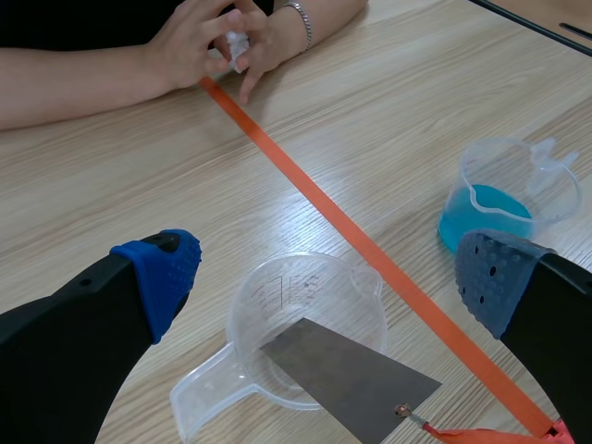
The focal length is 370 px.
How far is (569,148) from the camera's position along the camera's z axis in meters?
0.44

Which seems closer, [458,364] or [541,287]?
[541,287]

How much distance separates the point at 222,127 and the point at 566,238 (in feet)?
1.29

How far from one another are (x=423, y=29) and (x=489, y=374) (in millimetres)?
549

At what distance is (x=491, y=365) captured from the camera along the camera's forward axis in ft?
0.93

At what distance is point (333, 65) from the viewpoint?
52.6 centimetres

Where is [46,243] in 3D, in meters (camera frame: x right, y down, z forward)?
(-0.235, 0.014, 0.337)

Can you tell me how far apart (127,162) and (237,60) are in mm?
172

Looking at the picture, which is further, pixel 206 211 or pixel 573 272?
pixel 206 211

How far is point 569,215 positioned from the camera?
27.7 cm

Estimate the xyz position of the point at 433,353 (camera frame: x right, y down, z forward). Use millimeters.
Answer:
(108, 100, 289)

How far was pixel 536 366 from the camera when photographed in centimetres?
8.7

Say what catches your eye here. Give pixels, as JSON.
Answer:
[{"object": "metal sheet", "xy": [351, 374]}, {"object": "empty clear cup", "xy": [305, 305]}]

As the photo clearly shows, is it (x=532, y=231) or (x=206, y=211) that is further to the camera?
(x=206, y=211)

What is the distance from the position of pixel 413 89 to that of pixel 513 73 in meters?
0.17

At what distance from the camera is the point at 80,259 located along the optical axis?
32.8 centimetres

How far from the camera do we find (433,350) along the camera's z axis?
29.1 cm

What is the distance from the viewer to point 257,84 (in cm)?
49.2
